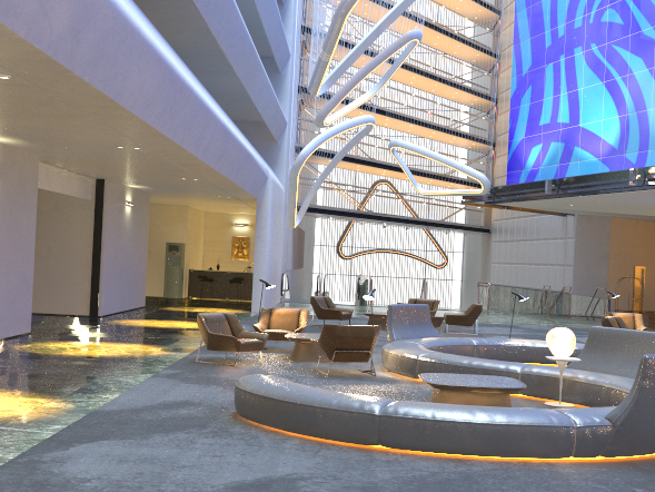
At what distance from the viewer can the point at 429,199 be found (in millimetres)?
52193

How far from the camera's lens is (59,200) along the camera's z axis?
2470 centimetres

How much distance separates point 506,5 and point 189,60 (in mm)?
35390

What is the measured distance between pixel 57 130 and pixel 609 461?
9.80 m

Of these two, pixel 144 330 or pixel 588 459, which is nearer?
pixel 588 459

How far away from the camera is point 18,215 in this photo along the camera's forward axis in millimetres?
18208

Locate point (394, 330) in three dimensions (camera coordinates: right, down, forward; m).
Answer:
(1.13, 1.42, 16.65)

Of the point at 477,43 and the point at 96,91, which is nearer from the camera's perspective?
the point at 96,91

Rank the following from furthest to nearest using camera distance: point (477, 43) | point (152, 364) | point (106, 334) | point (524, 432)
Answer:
point (477, 43) > point (106, 334) > point (152, 364) > point (524, 432)

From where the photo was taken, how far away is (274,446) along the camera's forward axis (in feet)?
29.0

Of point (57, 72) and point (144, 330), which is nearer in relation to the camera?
point (57, 72)

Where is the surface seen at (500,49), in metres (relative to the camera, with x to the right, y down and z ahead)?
(10.24, -11.57, 58.11)

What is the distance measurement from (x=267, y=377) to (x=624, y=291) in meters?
37.4

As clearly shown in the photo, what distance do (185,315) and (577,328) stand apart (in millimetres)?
11571

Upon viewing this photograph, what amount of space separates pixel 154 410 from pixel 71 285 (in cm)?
1480

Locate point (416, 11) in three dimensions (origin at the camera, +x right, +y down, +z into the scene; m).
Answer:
(4.55, -11.95, 50.40)

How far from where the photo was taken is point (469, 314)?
2456 cm

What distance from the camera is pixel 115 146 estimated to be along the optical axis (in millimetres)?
16894

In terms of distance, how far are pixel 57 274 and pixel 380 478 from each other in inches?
724

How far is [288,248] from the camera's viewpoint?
40500 mm

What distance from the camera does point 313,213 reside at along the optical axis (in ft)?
144

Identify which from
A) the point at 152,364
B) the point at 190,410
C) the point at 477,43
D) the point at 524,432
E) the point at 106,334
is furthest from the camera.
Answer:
the point at 477,43

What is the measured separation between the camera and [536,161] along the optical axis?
37099 millimetres
